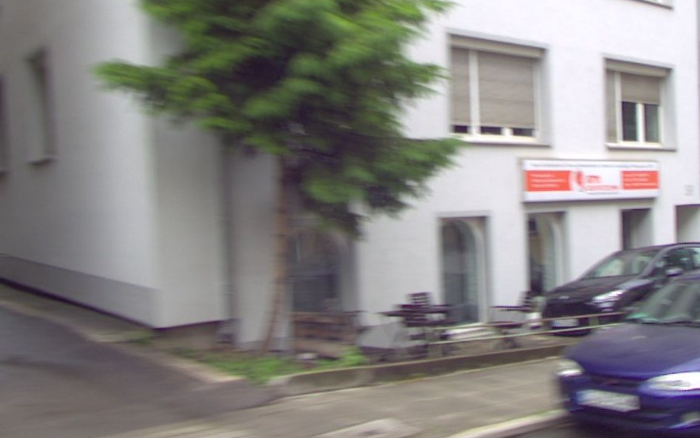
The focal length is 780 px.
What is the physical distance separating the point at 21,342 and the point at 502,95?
9.39 m

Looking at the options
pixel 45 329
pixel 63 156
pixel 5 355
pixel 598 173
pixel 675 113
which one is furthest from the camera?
pixel 675 113

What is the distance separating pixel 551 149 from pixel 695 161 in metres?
5.32

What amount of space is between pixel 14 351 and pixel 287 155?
4.19 metres

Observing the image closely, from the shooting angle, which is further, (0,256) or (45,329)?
(0,256)

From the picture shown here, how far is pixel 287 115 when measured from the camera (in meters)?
9.37

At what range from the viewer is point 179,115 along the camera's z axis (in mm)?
9596

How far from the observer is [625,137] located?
1737 centimetres

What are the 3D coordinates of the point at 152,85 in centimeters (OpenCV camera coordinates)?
(-234, -152, 936)

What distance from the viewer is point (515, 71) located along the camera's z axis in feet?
49.8

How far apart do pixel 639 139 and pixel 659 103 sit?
4.64 feet

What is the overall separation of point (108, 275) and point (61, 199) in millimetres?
2324

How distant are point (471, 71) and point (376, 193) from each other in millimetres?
5245

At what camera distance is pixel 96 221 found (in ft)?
39.8

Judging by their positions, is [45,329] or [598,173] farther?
[598,173]

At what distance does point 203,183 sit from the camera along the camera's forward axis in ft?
35.8

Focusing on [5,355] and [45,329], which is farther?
[45,329]

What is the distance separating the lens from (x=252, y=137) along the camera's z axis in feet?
29.9

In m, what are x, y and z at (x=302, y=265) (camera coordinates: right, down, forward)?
(-0.77, 0.73, 12.69)

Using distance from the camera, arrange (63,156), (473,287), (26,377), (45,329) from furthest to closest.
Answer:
(473,287) > (63,156) > (45,329) > (26,377)

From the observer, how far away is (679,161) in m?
18.0

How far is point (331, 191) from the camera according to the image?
356 inches

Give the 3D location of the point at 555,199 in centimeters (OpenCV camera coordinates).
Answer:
(410, -37, 1534)
